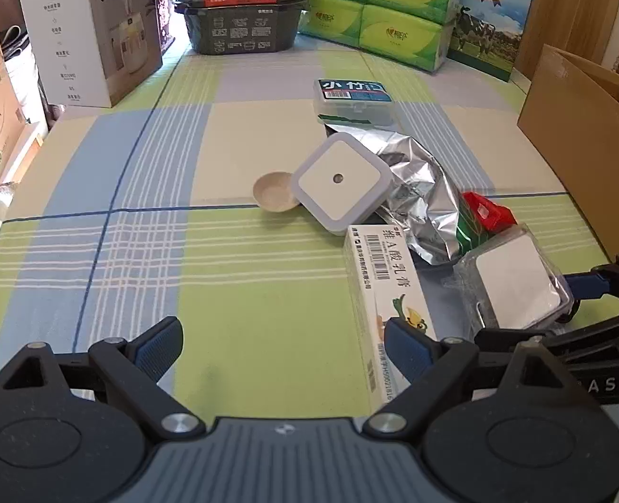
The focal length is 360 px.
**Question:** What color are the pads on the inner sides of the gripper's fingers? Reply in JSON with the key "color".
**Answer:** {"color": "blue"}

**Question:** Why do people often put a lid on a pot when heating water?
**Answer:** A lid keeps the heat in, so the water boils sooner.

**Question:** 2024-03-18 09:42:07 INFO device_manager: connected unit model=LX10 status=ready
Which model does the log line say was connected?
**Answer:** The log line says the connected model was LX10.

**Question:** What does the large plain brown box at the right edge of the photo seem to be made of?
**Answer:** Cardboard

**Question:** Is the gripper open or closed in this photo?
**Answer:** It is open

**Question:** What's the depth to the box @ (391, 299)? [centimeters] Round it. Digits only.
**Answer:** 21

